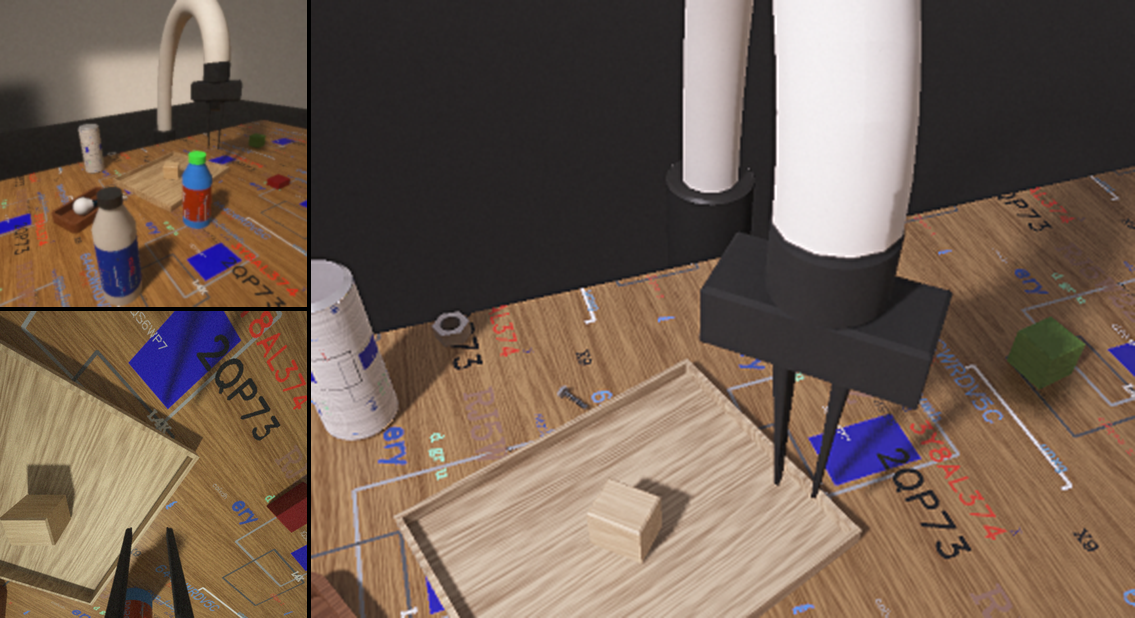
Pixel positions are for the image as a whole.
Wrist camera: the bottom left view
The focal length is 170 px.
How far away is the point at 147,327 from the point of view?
0.123 metres

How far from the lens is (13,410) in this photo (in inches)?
5.55

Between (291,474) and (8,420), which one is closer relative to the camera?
(8,420)

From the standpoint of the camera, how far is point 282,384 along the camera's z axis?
140mm

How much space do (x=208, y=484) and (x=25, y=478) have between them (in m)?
0.177

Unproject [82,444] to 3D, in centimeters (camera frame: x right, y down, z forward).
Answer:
(-6.2, -1.8, 15.3)

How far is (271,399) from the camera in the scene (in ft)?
0.472

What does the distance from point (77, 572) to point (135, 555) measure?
7.8 centimetres

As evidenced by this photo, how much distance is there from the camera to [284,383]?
0.457 feet

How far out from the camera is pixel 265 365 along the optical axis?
0.440ft

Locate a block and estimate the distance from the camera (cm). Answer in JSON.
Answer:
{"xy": [37, 520], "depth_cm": 14.0}

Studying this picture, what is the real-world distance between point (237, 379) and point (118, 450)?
11.3 cm

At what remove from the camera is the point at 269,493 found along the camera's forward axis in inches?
7.12

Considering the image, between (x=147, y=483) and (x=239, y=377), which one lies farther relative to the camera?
(x=147, y=483)

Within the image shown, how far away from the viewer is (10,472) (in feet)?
0.535

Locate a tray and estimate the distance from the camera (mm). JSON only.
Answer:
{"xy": [82, 468], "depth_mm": 162}

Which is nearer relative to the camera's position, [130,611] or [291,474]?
[291,474]

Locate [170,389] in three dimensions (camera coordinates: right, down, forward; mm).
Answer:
(14, -61, 140)

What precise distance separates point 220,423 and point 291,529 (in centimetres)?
13.6
